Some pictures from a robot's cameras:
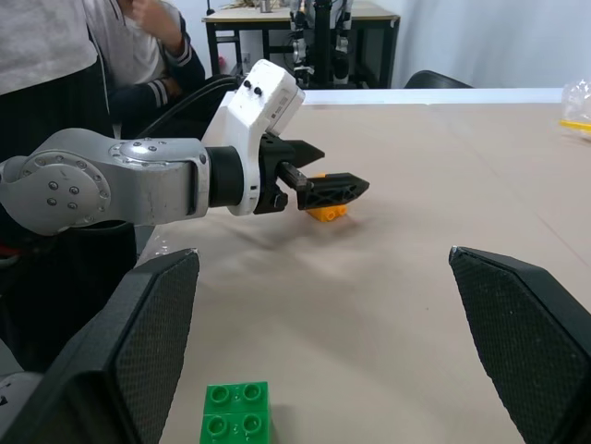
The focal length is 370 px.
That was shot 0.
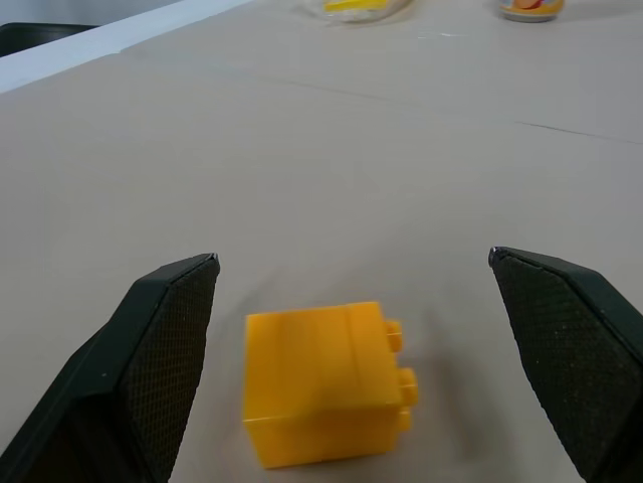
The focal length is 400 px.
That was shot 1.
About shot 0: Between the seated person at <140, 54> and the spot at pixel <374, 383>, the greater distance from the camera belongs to the seated person at <140, 54>.
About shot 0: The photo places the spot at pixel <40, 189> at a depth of 8.6in.
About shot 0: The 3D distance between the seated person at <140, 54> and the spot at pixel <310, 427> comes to 41.0in.
